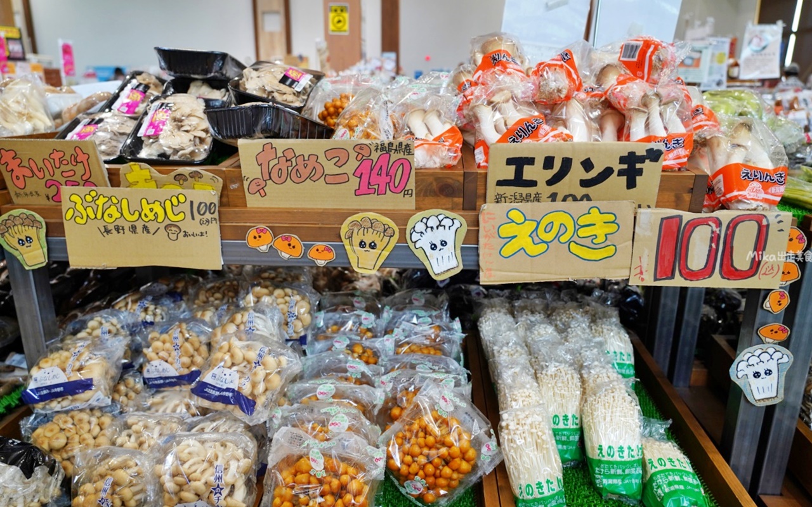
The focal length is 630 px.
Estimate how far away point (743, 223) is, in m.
0.867
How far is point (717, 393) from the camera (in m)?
1.275
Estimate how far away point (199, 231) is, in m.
0.917
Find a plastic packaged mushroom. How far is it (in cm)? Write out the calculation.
Pixel: (439, 447)
Endpoints: (415, 499), (462, 398)
Size in pixels = sqrt((462 - 415)^2 + (499 - 398)^2) = 111 px
Actual size: about 16.7 cm
Depth = focal length * actual size / size in pixels = 630 * 16.7 / 111 = 94.8 cm
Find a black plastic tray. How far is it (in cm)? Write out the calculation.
Pixel: (262, 122)
Endpoints: (209, 119), (332, 129)
Size in pixels = sqrt((332 - 209)^2 + (129 - 119)^2) = 123 px
Actual size: about 18.4 cm
Depth = focal length * actual size / size in pixels = 630 * 18.4 / 123 = 94.2 cm
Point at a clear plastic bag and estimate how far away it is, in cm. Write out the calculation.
Pixel: (246, 376)
Endpoints: (197, 397), (295, 353)
Size in pixels = sqrt((295 - 197)^2 + (397 - 353)^2) = 107 px
Actual size: about 16.8 cm
Depth = focal length * actual size / size in pixels = 630 * 16.8 / 107 = 98.9 cm
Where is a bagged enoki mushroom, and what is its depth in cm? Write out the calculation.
Pixel: (614, 440)
Endpoints: (608, 383), (620, 498)
Size in pixels = sqrt((620 - 608)^2 + (498 - 383)^2) = 116 px
Actual size: about 17.8 cm
Depth = focal length * actual size / size in pixels = 630 * 17.8 / 116 = 96.7 cm
